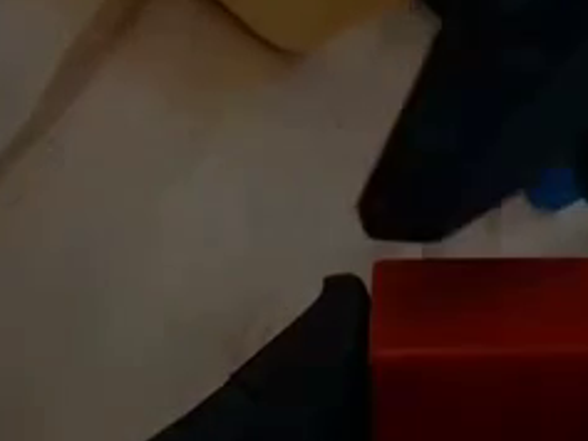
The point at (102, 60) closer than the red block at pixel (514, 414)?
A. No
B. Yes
A

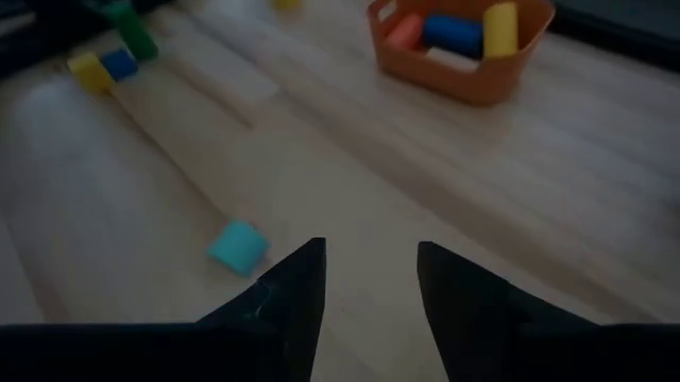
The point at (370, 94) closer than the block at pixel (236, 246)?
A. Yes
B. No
B

